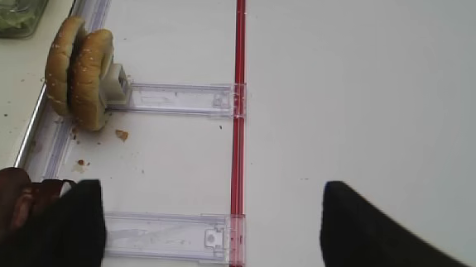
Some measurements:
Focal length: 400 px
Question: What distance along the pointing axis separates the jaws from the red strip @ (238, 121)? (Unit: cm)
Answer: Roughly 25.5cm.

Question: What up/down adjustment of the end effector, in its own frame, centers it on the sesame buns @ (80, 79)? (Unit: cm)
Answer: The gripper should go 3.1cm down.

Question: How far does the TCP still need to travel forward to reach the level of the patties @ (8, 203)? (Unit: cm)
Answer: The patties @ (8, 203): 13.5cm.

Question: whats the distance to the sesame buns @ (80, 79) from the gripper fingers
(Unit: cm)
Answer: 23.9cm from the fingertips.

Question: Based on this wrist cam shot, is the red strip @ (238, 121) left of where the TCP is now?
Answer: No.

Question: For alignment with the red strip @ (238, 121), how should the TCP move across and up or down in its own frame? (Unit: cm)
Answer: Move 2.5cm right and 8.9cm down.

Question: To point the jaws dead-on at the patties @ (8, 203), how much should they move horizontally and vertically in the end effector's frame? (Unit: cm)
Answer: Go 13.9cm left and 9.5cm down.

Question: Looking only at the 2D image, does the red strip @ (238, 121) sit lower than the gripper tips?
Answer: No.

